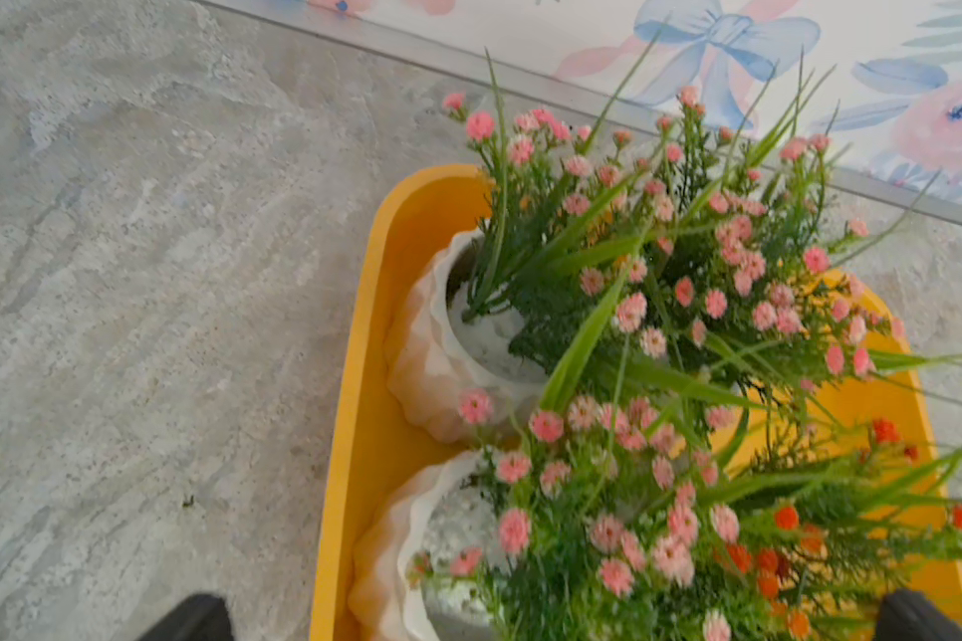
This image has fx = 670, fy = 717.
How much left-right adjustment before the fingers are lined up with the white ribbed pot at pixel 433,367 (m)?

left by 0.054

The white ribbed pot at pixel 433,367 — depth (m)? Digits only.

0.295

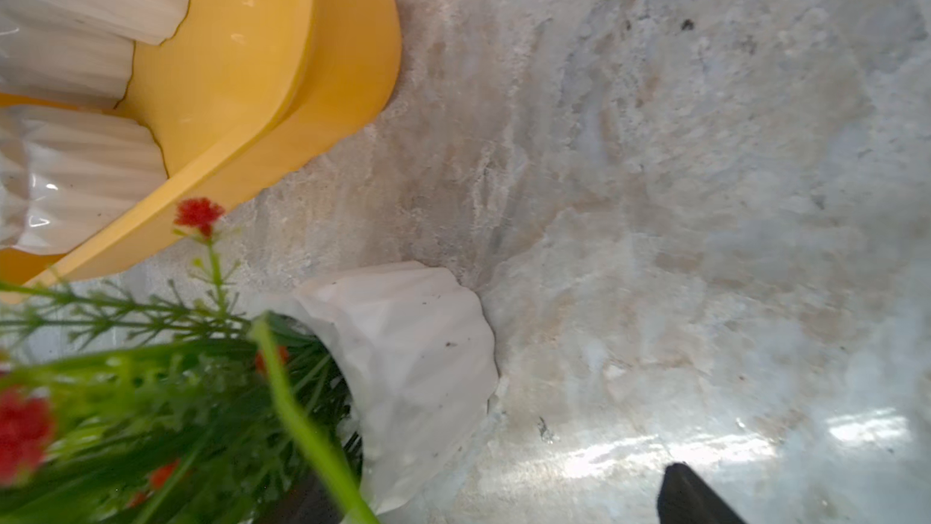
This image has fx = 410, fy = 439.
How much left-right adjustment before the fingers are lined up with the yellow box at pixel 315,76 (m)?

left by 0.076

The white pot at pixel 78,166 — depth (m)? Digits only.

0.257

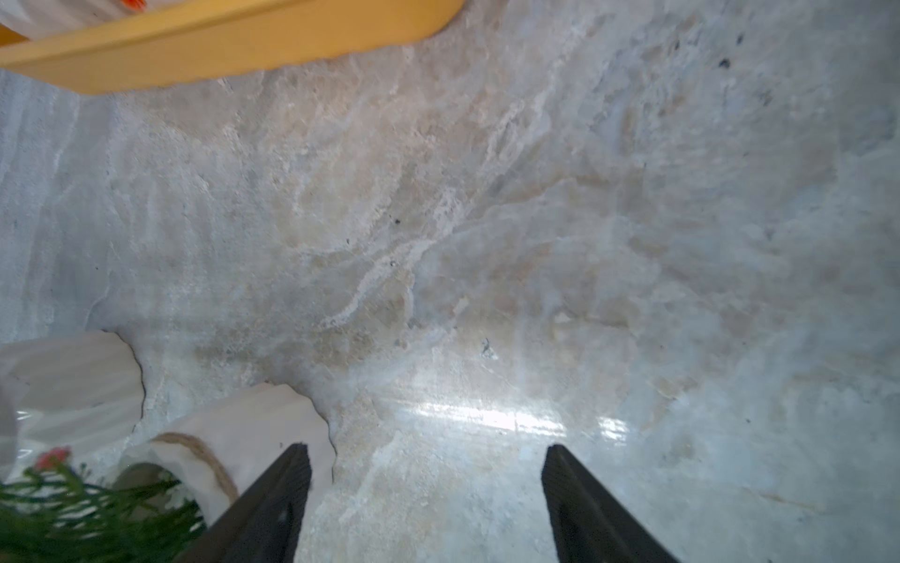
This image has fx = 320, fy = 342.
How much left-right adjustment before the fingers are lined up with the white pot at pixel 239,432 (m)?

left by 0.116

The pink potted gypsophila at pixel 123,521 — depth (m)? Digits only.

0.165

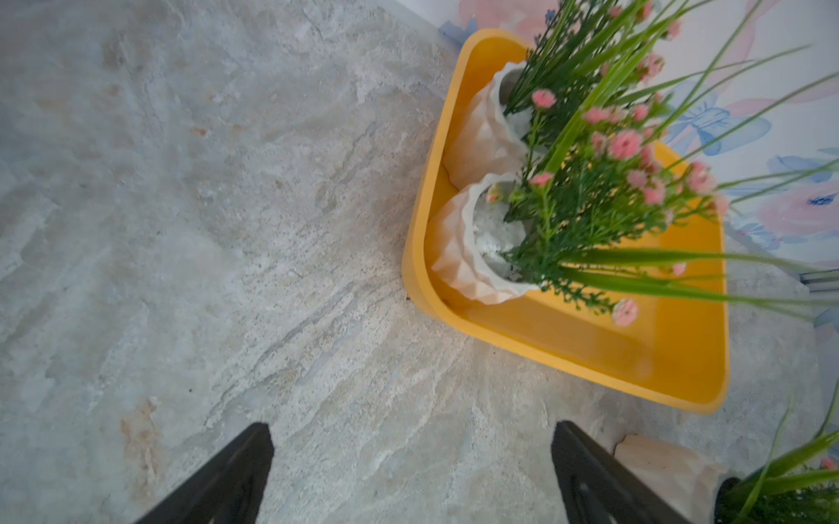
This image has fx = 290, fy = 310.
How much left-right adjustment before the fingers are lined up with the yellow box at pixel 662,359 (m)?

right by 0.288

The yellow box at pixel 662,359 — depth (m)? Digits only.

0.338

